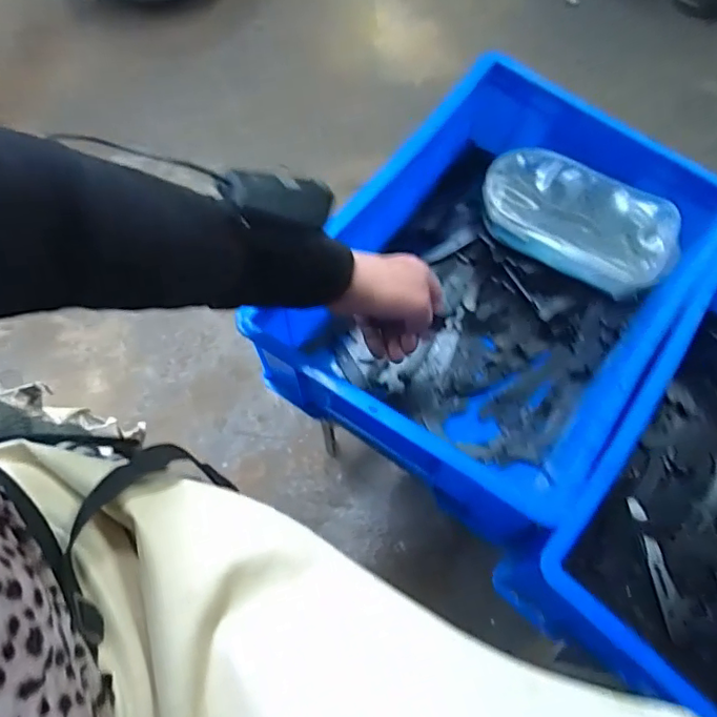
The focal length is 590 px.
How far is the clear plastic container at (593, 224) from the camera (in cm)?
61.9
